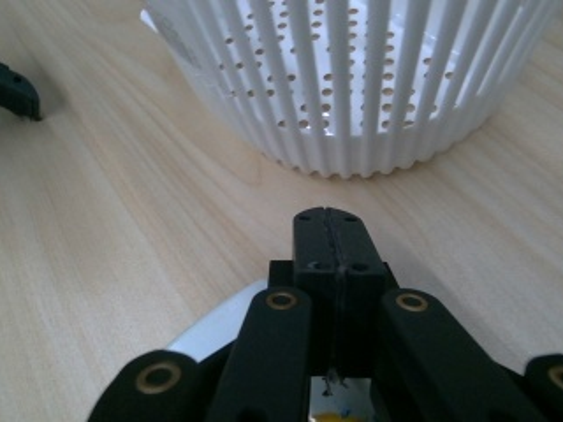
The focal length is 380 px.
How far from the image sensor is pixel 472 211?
13.5cm

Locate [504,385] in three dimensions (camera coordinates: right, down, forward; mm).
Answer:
(29, 23, 50)

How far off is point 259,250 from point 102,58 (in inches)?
5.65

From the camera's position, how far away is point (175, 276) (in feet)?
0.471

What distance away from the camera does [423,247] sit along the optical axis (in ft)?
0.436

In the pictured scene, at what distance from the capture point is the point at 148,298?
0.142 m

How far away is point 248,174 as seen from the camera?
0.515 feet

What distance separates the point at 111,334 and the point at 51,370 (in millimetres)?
24

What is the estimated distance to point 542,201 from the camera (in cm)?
13.3

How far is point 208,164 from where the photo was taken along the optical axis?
0.163 meters

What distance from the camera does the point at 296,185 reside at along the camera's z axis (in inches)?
5.96

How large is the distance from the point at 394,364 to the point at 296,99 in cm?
7.9

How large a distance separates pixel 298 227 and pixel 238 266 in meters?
0.054

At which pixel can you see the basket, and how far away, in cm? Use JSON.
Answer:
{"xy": [372, 87], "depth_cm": 9.8}

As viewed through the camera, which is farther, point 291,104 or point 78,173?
point 78,173

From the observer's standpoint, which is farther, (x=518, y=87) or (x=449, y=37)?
(x=518, y=87)

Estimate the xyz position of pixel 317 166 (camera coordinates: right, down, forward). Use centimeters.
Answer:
(1.3, -1.6, 13.9)

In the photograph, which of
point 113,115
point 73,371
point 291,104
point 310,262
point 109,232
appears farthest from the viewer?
point 113,115
